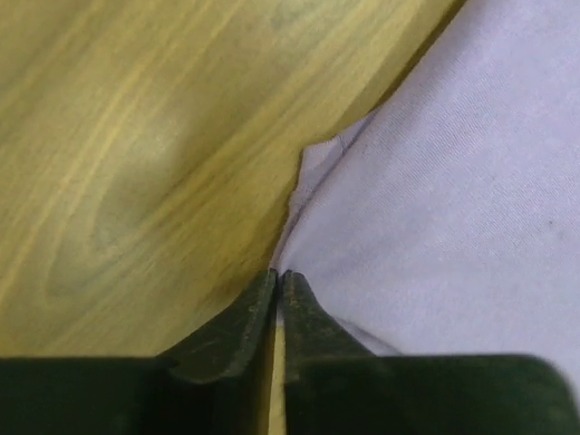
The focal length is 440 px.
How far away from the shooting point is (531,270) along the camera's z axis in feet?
0.590

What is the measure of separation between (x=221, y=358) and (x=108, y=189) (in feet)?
0.307

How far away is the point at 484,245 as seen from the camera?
0.569 feet

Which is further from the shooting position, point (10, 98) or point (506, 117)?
point (506, 117)

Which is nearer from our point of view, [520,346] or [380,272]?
[380,272]

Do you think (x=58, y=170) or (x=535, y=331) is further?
(x=535, y=331)

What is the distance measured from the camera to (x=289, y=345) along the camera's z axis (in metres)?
0.083

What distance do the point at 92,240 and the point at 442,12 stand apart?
144 mm

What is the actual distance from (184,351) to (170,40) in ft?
0.337

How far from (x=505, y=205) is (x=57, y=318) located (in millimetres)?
174

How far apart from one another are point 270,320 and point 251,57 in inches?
3.54

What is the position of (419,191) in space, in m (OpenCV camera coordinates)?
(0.049, -0.010, 0.162)

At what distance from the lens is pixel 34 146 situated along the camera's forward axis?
0.141 meters

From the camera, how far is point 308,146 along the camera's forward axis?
0.153m

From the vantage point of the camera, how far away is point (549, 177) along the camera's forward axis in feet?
0.559

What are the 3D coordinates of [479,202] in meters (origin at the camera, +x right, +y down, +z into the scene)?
(0.074, -0.006, 0.168)

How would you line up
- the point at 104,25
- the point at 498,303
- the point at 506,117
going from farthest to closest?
the point at 498,303 → the point at 506,117 → the point at 104,25

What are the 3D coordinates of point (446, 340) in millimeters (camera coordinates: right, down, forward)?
(66, 52, 181)

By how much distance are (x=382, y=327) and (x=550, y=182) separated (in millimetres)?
88

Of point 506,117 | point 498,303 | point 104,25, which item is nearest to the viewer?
point 104,25

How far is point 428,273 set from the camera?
0.565 feet

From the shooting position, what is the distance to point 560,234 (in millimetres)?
177

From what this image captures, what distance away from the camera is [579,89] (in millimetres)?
163
